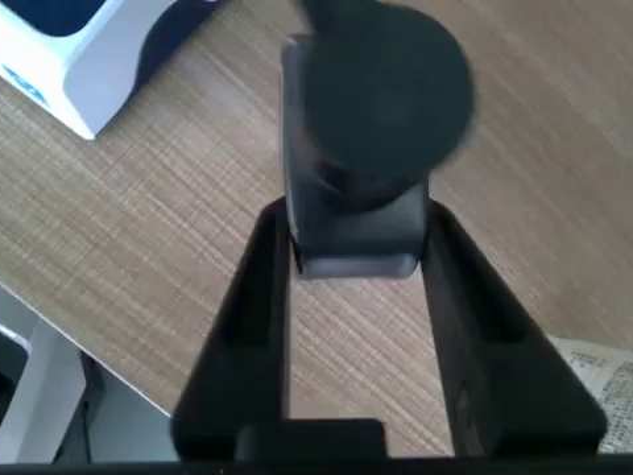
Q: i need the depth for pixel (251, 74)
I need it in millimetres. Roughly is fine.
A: 215
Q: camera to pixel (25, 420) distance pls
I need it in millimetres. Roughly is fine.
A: 639
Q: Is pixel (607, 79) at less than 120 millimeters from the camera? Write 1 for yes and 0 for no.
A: 0
